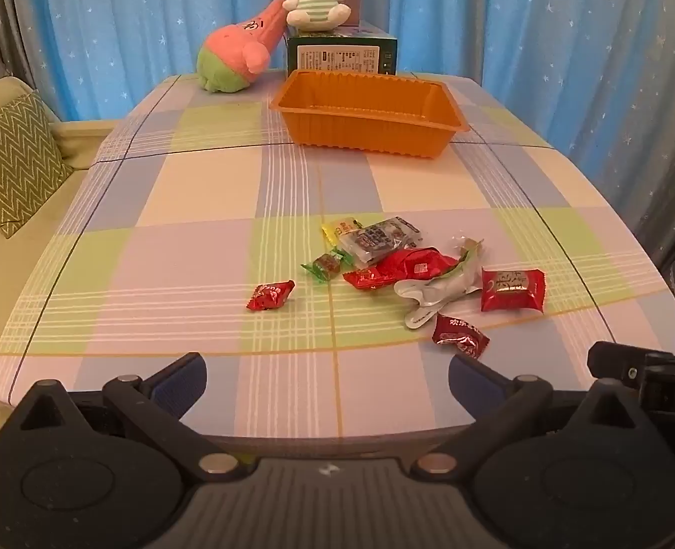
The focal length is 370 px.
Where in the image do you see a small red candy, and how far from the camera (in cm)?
(270, 295), 31.5 cm

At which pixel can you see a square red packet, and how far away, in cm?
[512, 291], 31.3 cm

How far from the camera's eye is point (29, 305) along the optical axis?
298mm

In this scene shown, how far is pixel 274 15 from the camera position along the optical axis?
63.7 cm

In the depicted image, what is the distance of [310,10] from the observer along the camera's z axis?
0.55 metres

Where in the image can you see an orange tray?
(367, 112)

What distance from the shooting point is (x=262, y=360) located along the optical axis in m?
0.29

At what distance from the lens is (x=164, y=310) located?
31.5 cm

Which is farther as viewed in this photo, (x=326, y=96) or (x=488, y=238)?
(x=326, y=96)

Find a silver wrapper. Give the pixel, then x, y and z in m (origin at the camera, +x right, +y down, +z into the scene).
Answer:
(438,292), at (0.089, 0.016, 0.323)

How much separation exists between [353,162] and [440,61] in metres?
0.65

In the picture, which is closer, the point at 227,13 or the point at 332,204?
the point at 332,204

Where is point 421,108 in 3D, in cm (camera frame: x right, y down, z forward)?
(15.1, -29.4, 60.9)

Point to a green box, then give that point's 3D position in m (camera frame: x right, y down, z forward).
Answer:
(342,53), at (0.011, -0.401, 0.596)

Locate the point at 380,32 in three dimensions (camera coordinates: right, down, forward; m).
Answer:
(0.090, -0.482, 0.631)

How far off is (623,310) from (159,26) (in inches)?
51.29

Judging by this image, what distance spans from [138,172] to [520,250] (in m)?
0.52

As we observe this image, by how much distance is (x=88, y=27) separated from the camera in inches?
33.77

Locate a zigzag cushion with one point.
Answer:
(3,169)

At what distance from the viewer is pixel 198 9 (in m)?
0.80

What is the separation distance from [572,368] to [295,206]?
0.34 metres

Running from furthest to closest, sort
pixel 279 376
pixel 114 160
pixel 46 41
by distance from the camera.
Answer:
1. pixel 46 41
2. pixel 114 160
3. pixel 279 376

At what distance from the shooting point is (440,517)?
0.05 m
